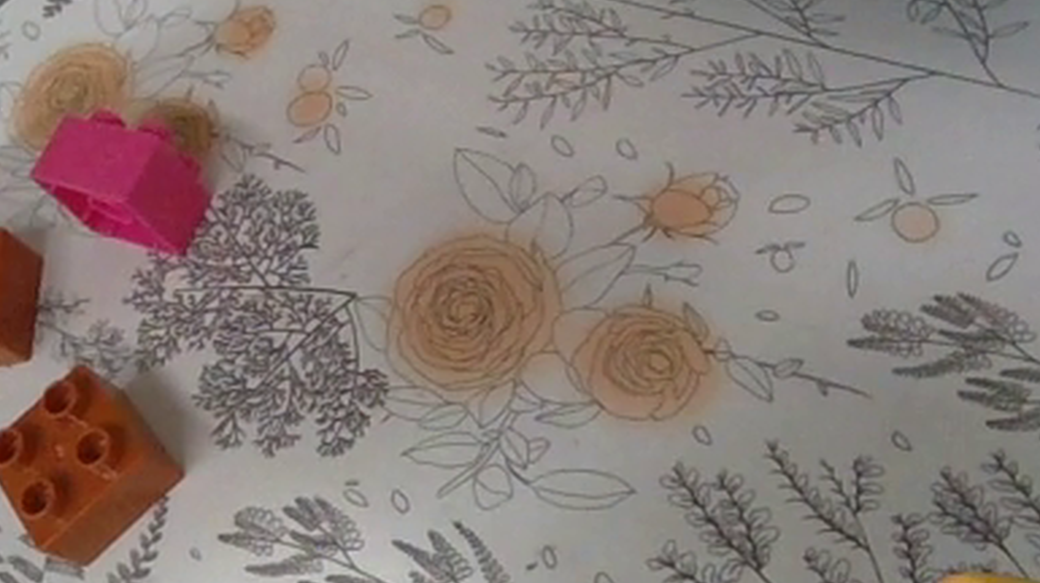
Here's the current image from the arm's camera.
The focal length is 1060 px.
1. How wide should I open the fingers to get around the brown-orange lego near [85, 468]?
That'd be about 0.034 metres.
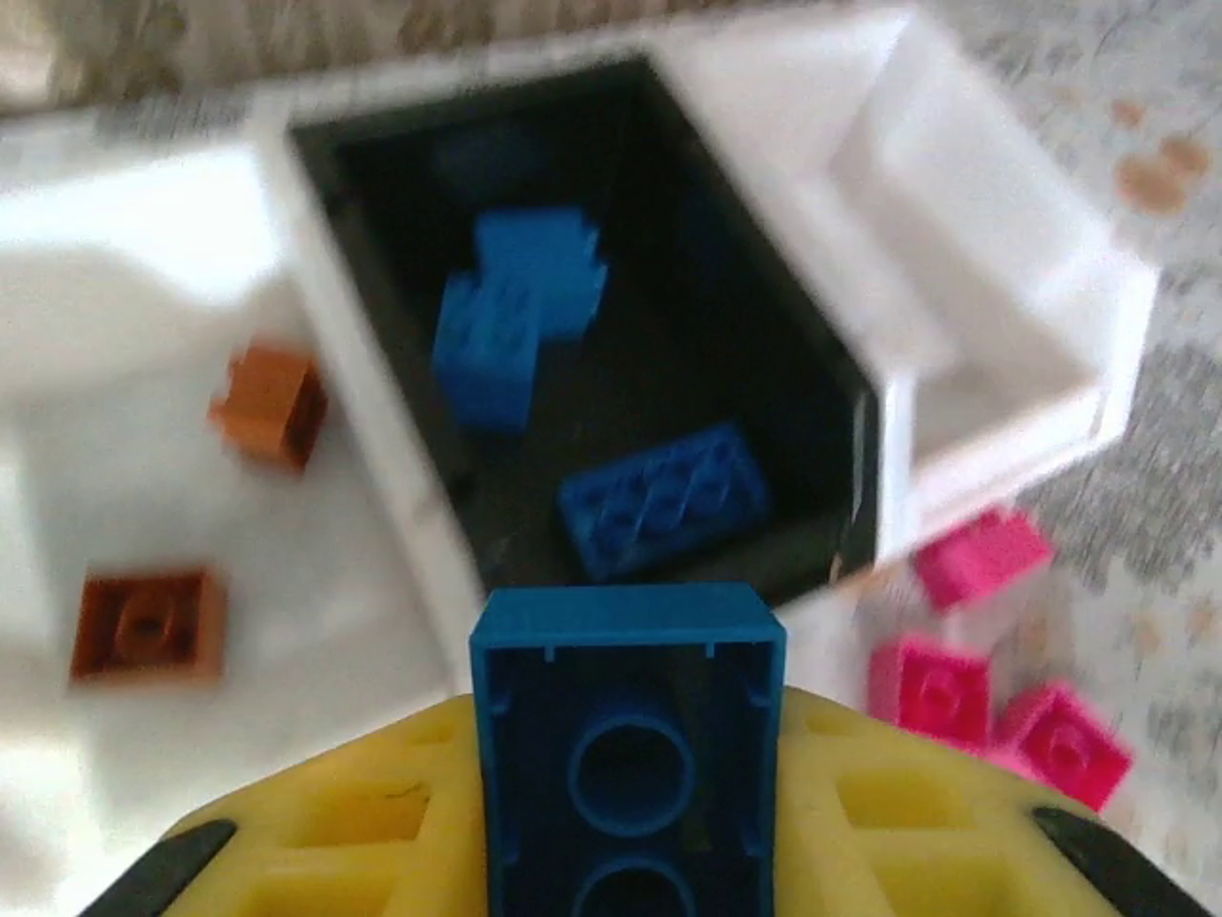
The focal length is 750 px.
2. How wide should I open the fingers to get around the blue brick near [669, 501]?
That'd be about 0.035 metres.
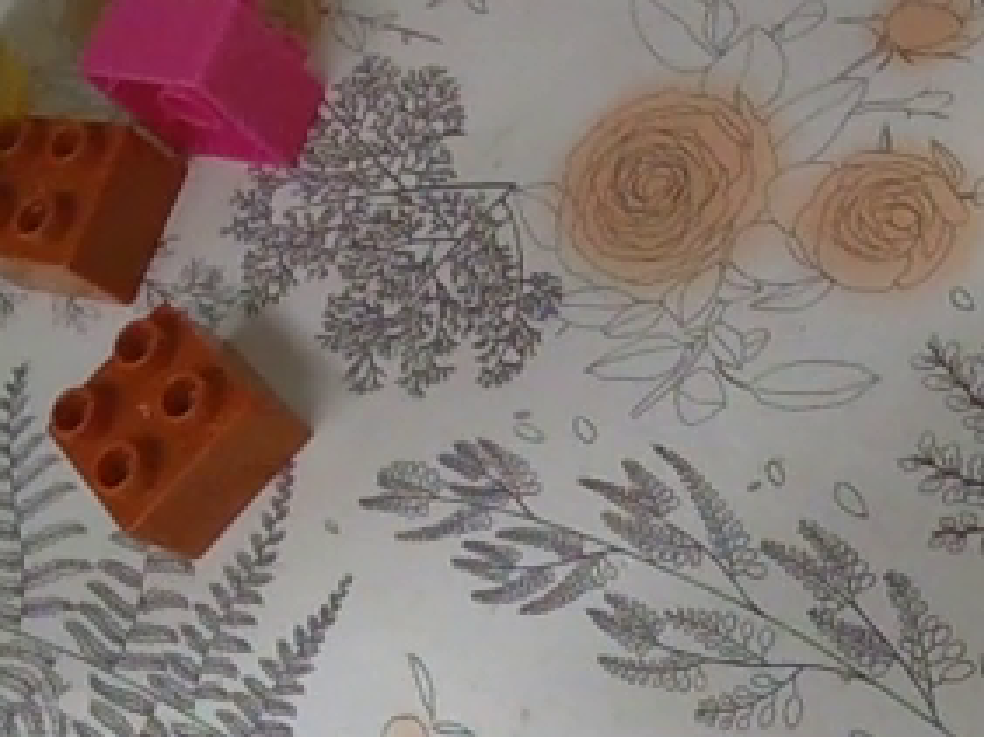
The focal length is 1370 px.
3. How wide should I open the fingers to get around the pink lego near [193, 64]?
That'd be about 0.043 metres.
